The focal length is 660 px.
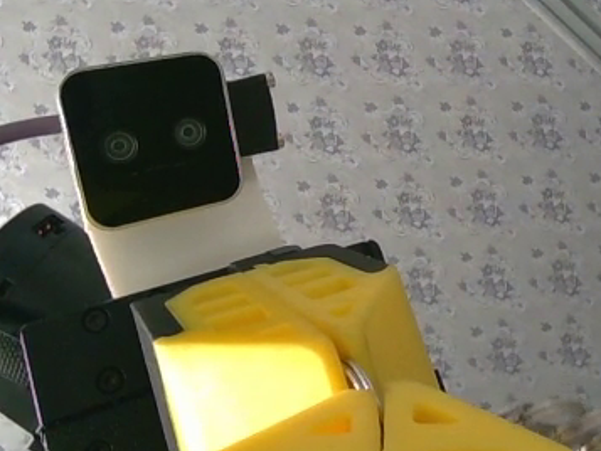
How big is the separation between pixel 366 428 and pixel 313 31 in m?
0.684

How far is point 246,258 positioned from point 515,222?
61.8cm

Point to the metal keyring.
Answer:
[362, 374]

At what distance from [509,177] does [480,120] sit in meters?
0.075

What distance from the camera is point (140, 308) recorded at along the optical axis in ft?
0.486

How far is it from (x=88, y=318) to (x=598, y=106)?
0.725 metres

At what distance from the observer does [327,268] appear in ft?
0.497

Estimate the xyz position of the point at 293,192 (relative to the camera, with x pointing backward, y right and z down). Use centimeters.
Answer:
(-72.9, -0.6, -3.7)

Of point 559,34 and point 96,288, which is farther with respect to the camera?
point 559,34

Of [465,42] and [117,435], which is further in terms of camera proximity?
[465,42]

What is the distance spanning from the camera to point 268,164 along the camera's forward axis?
0.725 m

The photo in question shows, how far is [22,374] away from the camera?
0.810 feet

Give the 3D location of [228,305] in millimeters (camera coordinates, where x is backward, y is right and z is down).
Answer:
(-137, -14, 16)

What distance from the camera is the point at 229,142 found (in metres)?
0.187

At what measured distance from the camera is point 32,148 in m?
0.706

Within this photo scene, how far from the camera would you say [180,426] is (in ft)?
0.389

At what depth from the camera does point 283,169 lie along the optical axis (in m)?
0.727

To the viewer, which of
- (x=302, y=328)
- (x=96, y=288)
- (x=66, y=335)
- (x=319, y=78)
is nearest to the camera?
(x=302, y=328)
